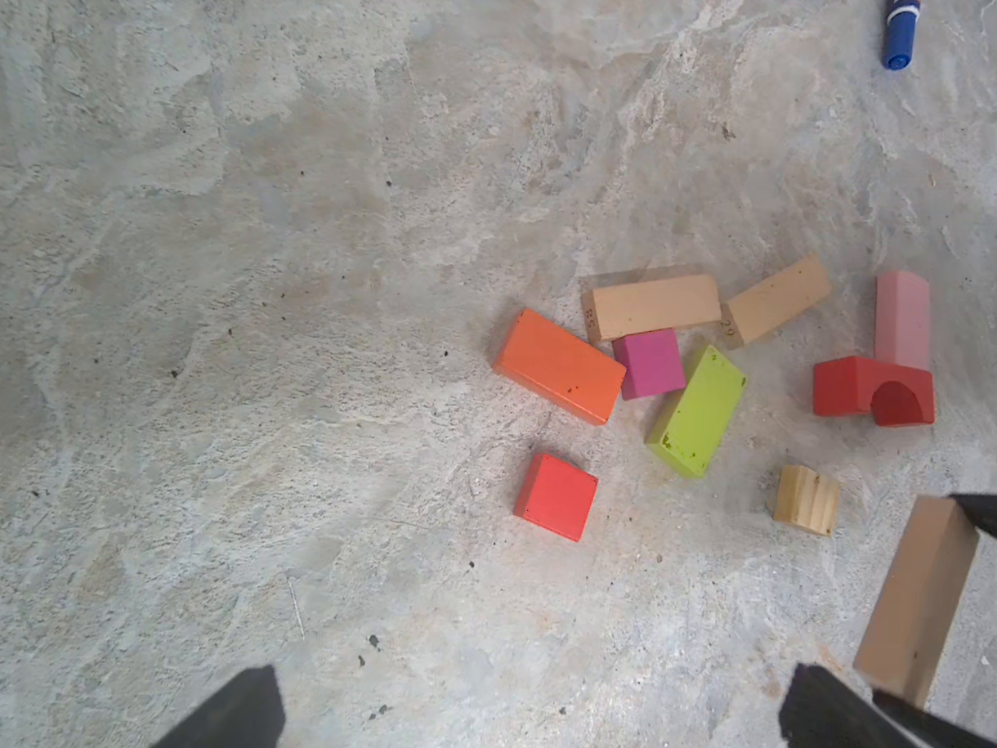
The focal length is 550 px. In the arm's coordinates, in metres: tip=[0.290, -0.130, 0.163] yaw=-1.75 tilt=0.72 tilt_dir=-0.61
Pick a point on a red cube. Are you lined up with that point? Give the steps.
Red cube: at (557, 490)
Spot straight below the gripper: (403, 570)
Gap right in the picture ≈ 0.066 m
Gap up in the picture ≈ 0.031 m
Picture right, in the arm's axes = (cos(yaw), sin(yaw)) = (cos(-1.75), sin(-1.75)) = (-0.178, -0.984)
Picture up, in the arm's axes = (-sin(yaw), cos(yaw)) = (0.984, -0.178)
Move = gap right × picture right + gap up × picture up = 0.066 × (-0.178, -0.984) + 0.031 × (0.984, -0.178) = (0.019, -0.070) m
Target = tip + move = (0.290, -0.130) + (0.019, -0.070) = (0.309, -0.200) m
Length of the move = √(0.019² + (-0.070)²) = 0.073 m
Lined up (within 0.02 m)? 0.073 ≥ 0.02, so no
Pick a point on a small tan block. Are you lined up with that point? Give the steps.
Small tan block: at (808, 494)
Spot straight below the gripper: (403, 570)
Gap right in the picture ≈ 0.216 m
Gap up in the picture ≈ 0.028 m
Picture right, in the arm's axes = (cos(yaw), sin(yaw)) = (cos(-1.75), sin(-1.75)) = (-0.178, -0.984)
Picture up, in the arm's axes = (-sin(yaw), cos(yaw)) = (0.984, -0.178)
Move = gap right × picture right + gap up × picture up = 0.216 × (-0.178, -0.984) + 0.028 × (0.984, -0.178) = (-0.011, -0.218) m
Target = tip + move = (0.290, -0.130) + (-0.011, -0.218) = (0.279, -0.348) m
Length of the move = √((-0.011)² + (-0.218)²) = 0.218 m
Lined up (within 0.02 m)? 0.218 ≥ 0.02, so no
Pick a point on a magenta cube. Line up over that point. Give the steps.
Magenta cube: at (650, 351)
Spot straight below the gripper: (403, 570)
Gap right in the picture ≈ 0.118 m
Gap up in the picture ≈ 0.097 m
Picture right, in the arm's axes = (cos(yaw), sin(yaw)) = (cos(-1.75), sin(-1.75)) = (-0.178, -0.984)
Picture up, in the arm's axes = (-sin(yaw), cos(yaw)) = (0.984, -0.178)
Move = gap right × picture right + gap up × picture up = 0.118 × (-0.178, -0.984) + 0.097 × (0.984, -0.178) = (0.074, -0.133) m
Target = tip + move = (0.290, -0.130) + (0.074, -0.133) = (0.364, -0.263) m
Length of the move = √(0.074² + (-0.133)²) = 0.152 m
Lined up to begin with (within 0.02 m)? 0.152 ≥ 0.02, so no
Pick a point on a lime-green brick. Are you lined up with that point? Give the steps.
Lime-green brick: at (688, 432)
Spot straight below the gripper: (403, 570)
Gap right in the picture ≈ 0.139 m
Gap up in the picture ≈ 0.058 m
Picture right, in the arm's axes = (cos(yaw), sin(yaw)) = (cos(-1.75), sin(-1.75)) = (-0.178, -0.984)
Picture up, in the arm's axes = (-sin(yaw), cos(yaw)) = (0.984, -0.178)
Move = gap right × picture right + gap up × picture up = 0.139 × (-0.178, -0.984) + 0.058 × (0.984, -0.178) = (0.032, -0.147) m
Target = tip + move = (0.290, -0.130) + (0.032, -0.147) = (0.322, -0.277) m
Length of the move = √(0.032² + (-0.147)²) = 0.150 m
Lined up (within 0.02 m)? 0.150 ≥ 0.02, so no
